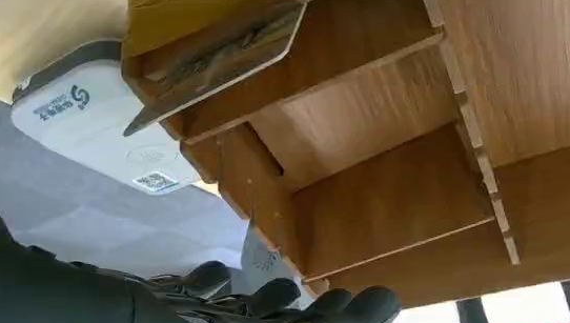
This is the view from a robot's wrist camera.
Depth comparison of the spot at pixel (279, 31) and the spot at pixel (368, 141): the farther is the spot at pixel (368, 141).
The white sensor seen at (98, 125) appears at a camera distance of 25.2 cm.
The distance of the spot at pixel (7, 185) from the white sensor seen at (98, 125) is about 199.0 cm.
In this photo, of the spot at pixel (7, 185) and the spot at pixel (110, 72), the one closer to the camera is the spot at pixel (110, 72).
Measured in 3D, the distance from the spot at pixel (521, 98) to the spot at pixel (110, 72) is 19.2 cm.
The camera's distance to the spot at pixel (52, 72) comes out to 23.3 cm.
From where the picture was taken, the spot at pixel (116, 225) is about 242.4 cm away.
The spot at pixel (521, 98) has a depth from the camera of 20.8 cm.
